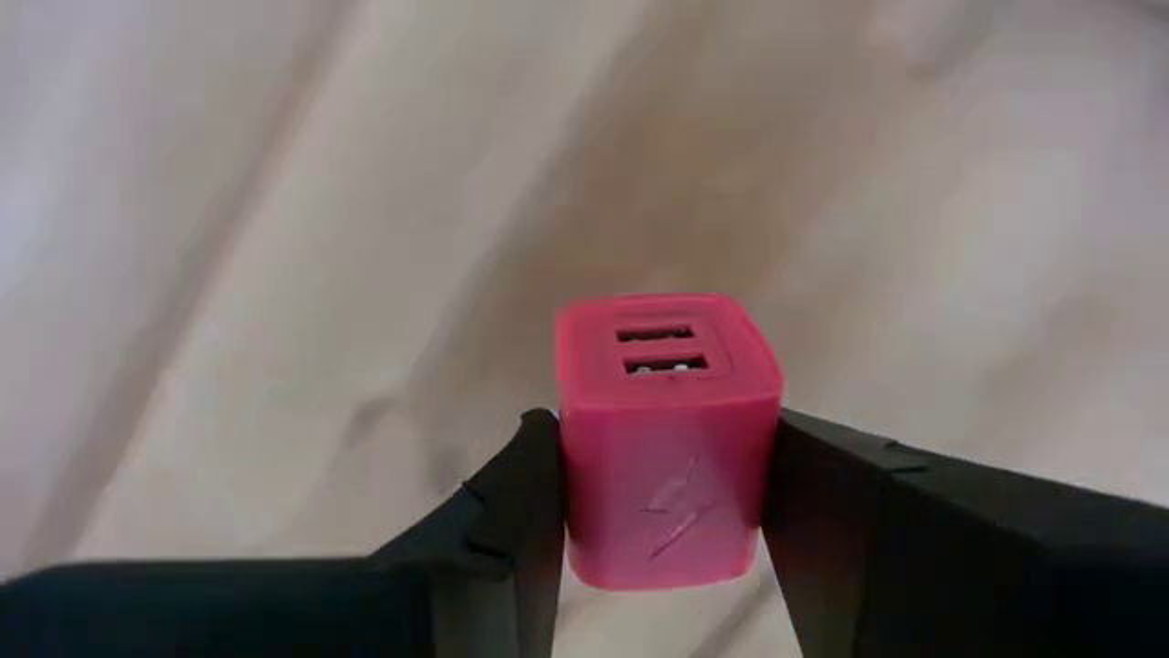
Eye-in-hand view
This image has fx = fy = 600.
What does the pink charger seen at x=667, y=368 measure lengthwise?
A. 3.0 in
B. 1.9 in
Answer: B
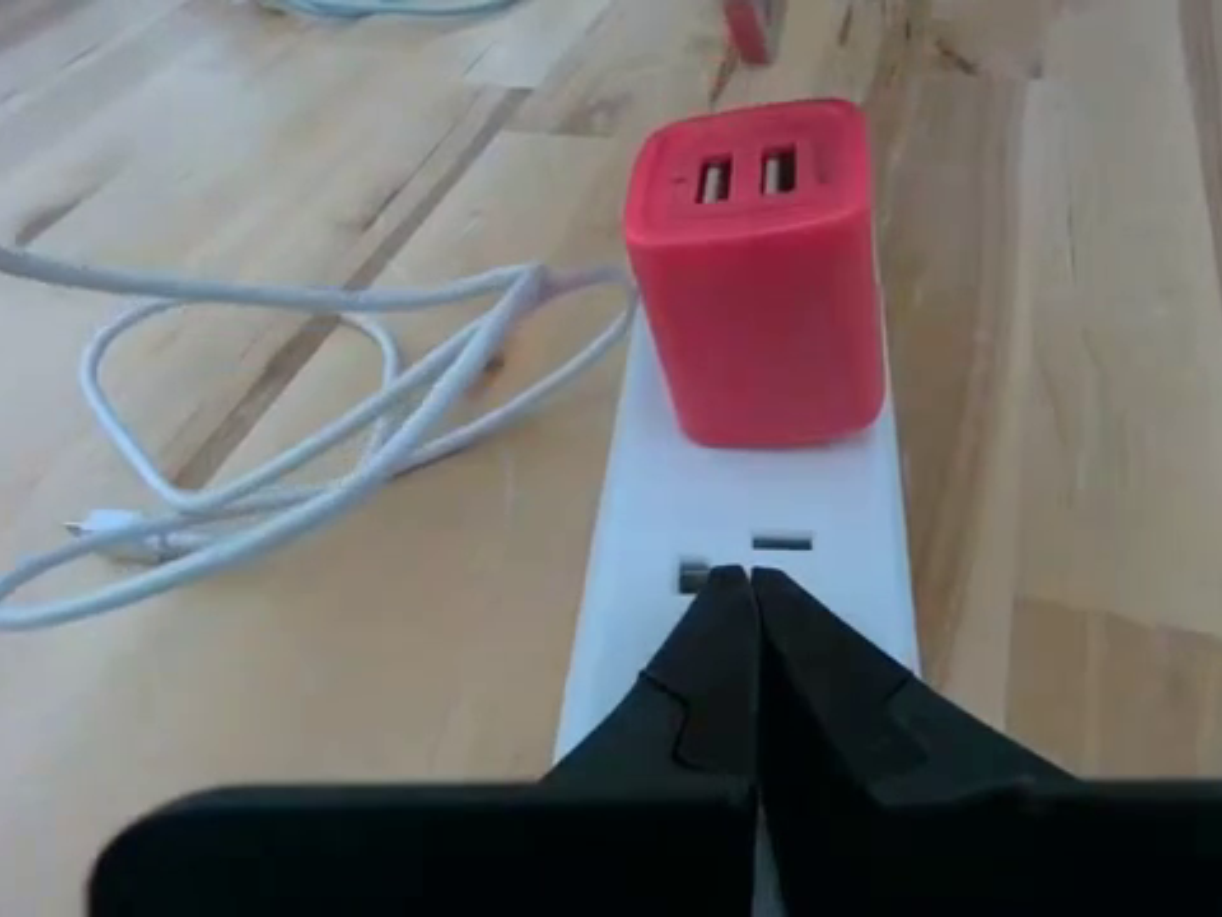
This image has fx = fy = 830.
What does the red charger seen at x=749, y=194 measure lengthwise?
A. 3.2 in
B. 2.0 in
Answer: B
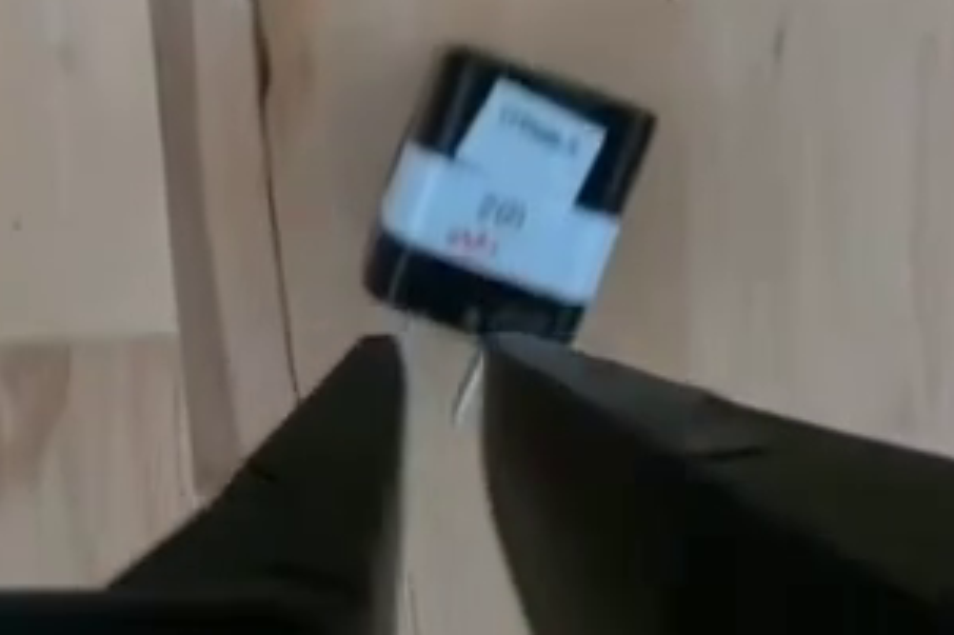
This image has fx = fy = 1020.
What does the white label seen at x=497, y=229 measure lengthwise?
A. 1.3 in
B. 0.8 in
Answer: A
